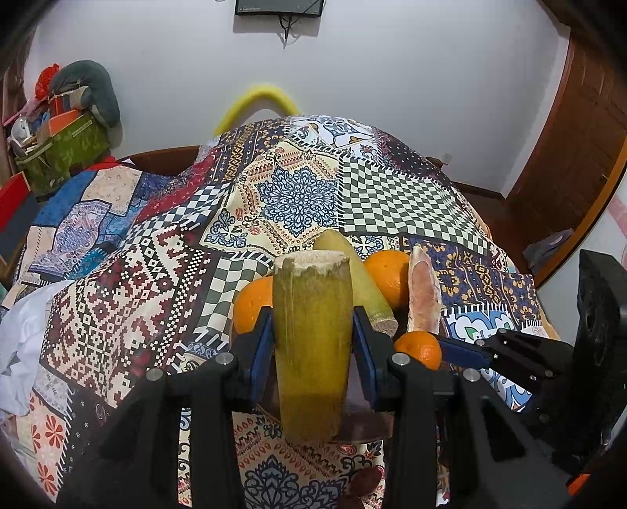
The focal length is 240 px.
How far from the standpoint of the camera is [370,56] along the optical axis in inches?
35.89

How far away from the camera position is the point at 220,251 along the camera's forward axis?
251 mm

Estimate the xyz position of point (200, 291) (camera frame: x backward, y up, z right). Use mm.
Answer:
(-204, -36, -106)

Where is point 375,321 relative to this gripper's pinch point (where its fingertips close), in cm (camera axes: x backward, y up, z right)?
(-3.0, -1.3, 4.3)

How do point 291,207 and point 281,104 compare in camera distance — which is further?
point 281,104

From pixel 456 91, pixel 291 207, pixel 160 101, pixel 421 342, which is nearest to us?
pixel 421 342

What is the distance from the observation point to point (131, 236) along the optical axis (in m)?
0.334

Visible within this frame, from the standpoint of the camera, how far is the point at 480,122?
1.210 meters

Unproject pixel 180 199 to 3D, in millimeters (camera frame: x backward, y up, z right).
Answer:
(-356, 91, -227)

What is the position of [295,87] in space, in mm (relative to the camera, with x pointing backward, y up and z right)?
(-1027, 852, -98)

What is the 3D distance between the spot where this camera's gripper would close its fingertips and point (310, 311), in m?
0.037

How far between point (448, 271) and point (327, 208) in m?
0.185

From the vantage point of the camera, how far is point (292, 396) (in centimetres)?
9.8

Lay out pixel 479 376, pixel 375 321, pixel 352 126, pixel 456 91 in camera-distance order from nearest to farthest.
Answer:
pixel 479 376 → pixel 375 321 → pixel 352 126 → pixel 456 91

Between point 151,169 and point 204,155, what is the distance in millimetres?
339

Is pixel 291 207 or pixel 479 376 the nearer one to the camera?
pixel 479 376

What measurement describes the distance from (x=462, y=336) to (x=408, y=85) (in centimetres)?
138.5

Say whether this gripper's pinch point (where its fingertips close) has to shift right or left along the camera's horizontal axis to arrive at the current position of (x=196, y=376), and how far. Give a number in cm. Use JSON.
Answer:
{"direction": "left", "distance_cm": 3.8}

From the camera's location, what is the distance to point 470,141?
1.342 m

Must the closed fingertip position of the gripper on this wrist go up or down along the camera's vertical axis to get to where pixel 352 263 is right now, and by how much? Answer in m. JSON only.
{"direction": "up", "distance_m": 0.025}

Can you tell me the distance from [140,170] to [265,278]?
2.466ft

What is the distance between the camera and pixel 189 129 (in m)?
1.081

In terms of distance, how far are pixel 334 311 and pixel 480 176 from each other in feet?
7.076

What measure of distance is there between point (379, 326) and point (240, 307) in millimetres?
101

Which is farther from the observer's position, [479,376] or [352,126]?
[352,126]

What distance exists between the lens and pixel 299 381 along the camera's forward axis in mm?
97

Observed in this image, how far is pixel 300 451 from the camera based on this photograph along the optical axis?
12.9 centimetres
